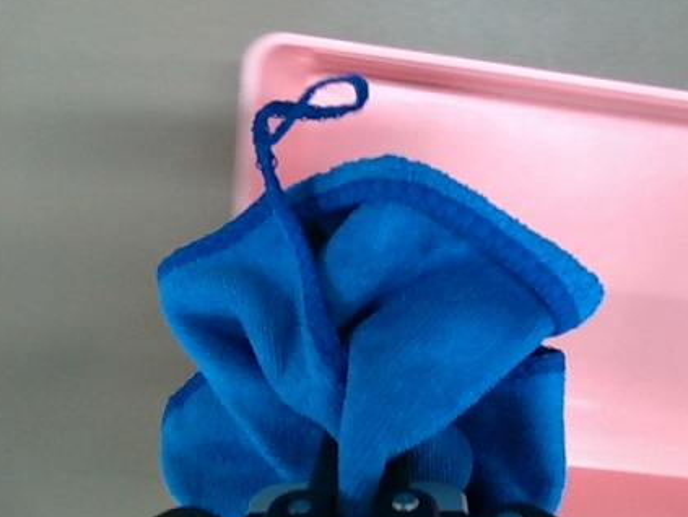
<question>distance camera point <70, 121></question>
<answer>It's 33.6 centimeters away.</answer>
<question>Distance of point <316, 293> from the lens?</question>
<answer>Estimated at 14.1 centimeters.</answer>
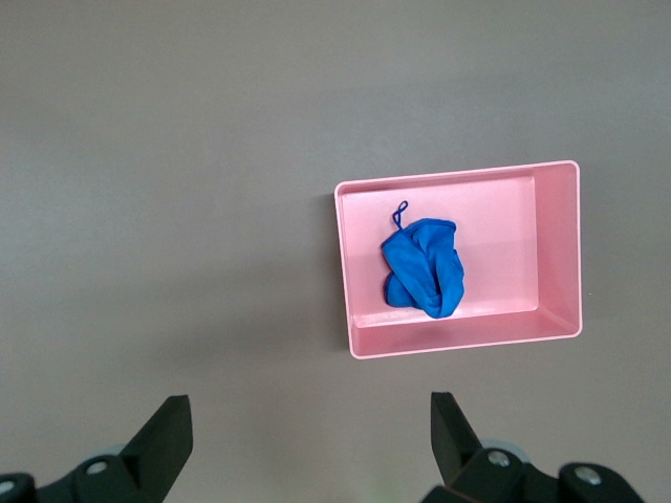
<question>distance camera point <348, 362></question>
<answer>It's 65.6 centimeters away.</answer>
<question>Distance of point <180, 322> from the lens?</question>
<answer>Estimated at 64.5 centimeters.</answer>
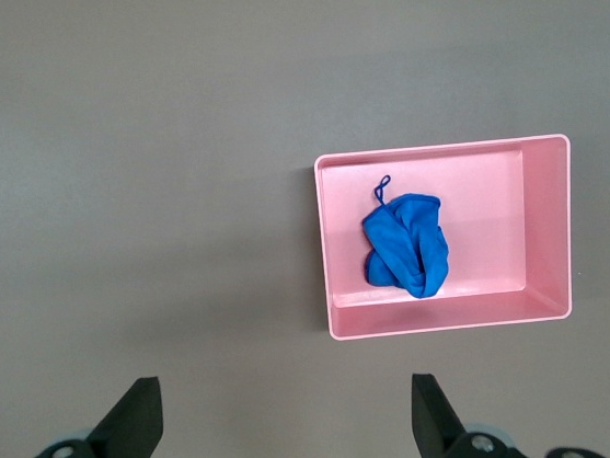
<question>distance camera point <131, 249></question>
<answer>It's 64.0 centimeters away.</answer>
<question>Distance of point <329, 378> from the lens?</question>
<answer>Estimated at 66.4 centimeters.</answer>
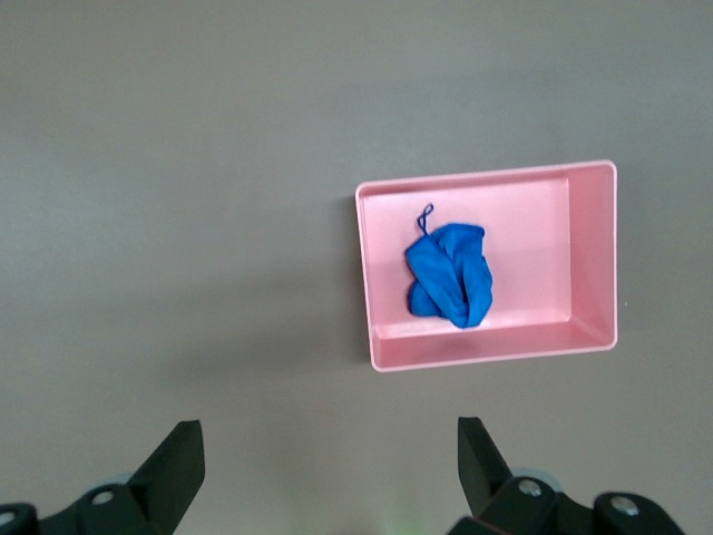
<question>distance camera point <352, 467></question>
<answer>It's 68.3 centimeters away.</answer>
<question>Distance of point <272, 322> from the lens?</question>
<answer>Estimated at 64.5 centimeters.</answer>
